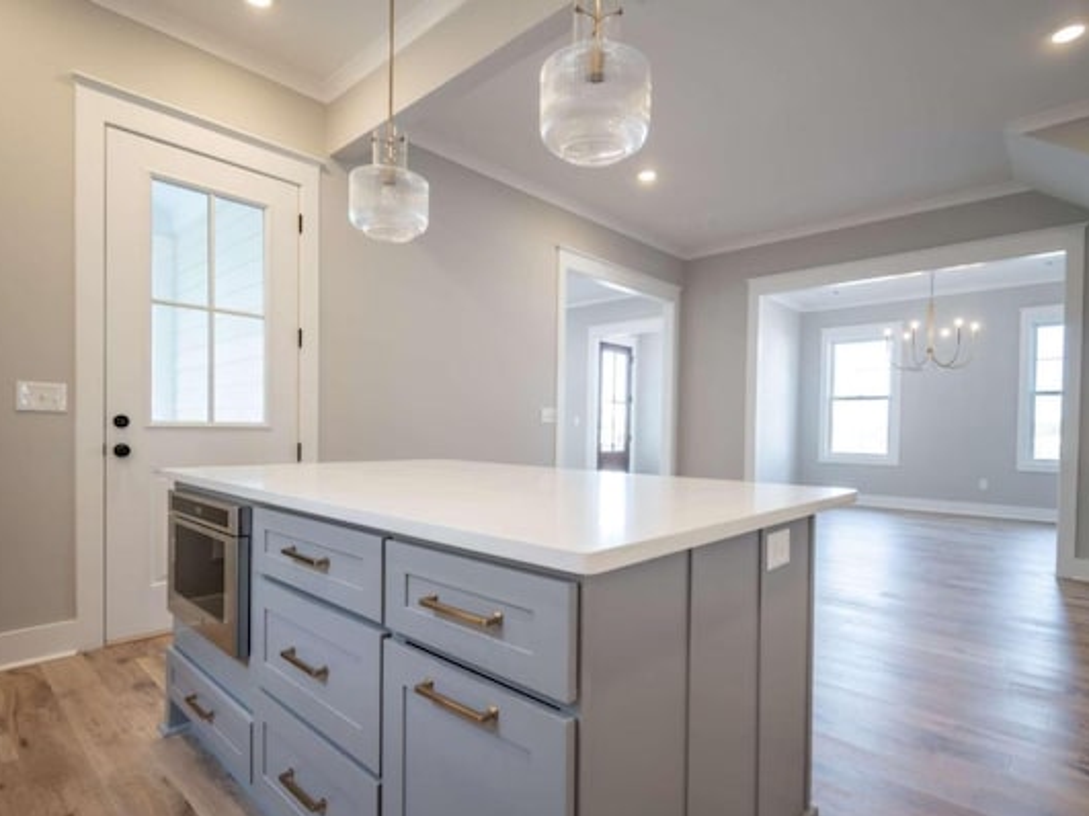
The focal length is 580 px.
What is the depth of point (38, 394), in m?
2.389
